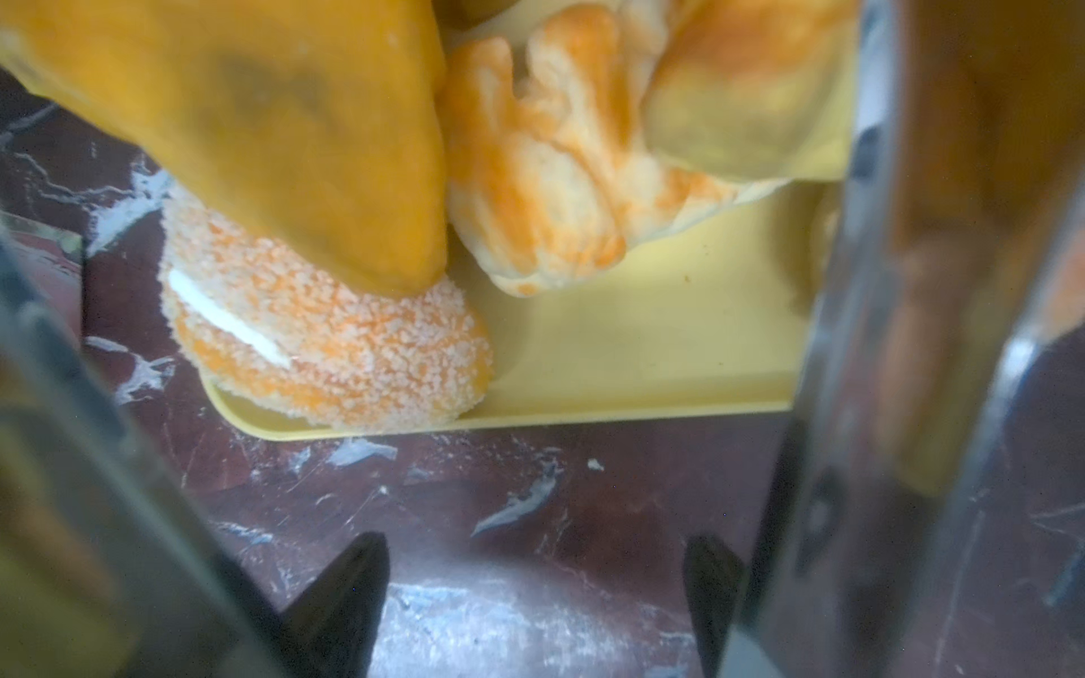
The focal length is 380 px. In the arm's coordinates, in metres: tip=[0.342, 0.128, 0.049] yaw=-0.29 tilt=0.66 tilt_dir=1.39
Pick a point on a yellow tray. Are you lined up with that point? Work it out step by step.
Yellow tray: pixel (680, 337)
Spot straight below the gripper: (544, 515)
Error right in the image ≈ 0.046 m
Error up in the image ≈ 0.055 m
Image right, in the arm's axes = (cos(yaw), sin(yaw)) = (cos(-0.29), sin(-0.29)) = (0.958, -0.286)
Image up, in the arm's axes = (-sin(yaw), cos(yaw)) = (0.286, 0.958)
Move = error right × image right + error up × image up = 0.046 × (0.958, -0.286) + 0.055 × (0.286, 0.958) = (0.060, 0.040) m
Goal = tip + move = (0.342, 0.128) + (0.060, 0.040) = (0.402, 0.168) m
Length of the move = √(0.060² + 0.040²) = 0.072 m
Lined up (within 0.02 m)? 0.072 ≥ 0.02, so no
